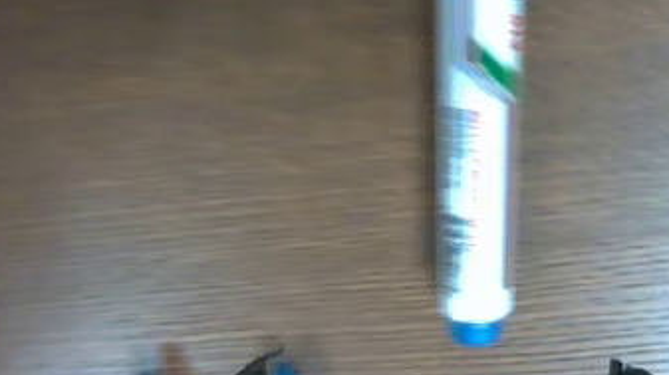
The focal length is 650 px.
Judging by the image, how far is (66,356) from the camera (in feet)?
0.663

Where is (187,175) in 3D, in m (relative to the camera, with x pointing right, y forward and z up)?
(-0.036, 0.170, 0.003)

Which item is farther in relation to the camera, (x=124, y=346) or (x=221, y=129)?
(x=124, y=346)

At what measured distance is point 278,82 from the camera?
0.155 meters

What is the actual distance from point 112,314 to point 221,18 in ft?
0.298

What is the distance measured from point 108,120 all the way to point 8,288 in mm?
63

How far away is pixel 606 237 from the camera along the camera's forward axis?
0.148 m

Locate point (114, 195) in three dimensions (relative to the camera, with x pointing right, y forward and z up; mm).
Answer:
(-55, 178, -2)

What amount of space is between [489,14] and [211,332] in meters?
0.116

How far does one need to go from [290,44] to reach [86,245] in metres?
0.081

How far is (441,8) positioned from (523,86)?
0.027 metres

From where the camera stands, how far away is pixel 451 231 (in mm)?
143

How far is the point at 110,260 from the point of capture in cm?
18.6

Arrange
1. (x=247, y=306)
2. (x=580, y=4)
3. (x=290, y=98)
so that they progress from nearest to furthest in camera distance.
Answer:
1. (x=580, y=4)
2. (x=290, y=98)
3. (x=247, y=306)

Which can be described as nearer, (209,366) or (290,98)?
(290,98)

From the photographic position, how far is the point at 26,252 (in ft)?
0.628

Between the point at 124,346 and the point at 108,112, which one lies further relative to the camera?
the point at 124,346

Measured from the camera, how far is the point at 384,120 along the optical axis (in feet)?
0.498

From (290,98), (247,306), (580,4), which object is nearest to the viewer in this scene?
(580,4)

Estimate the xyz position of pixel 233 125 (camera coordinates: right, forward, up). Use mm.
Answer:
(-24, 162, 15)

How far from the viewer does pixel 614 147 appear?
5.51 inches

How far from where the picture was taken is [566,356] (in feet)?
0.533

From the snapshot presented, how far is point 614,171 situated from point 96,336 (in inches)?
5.86
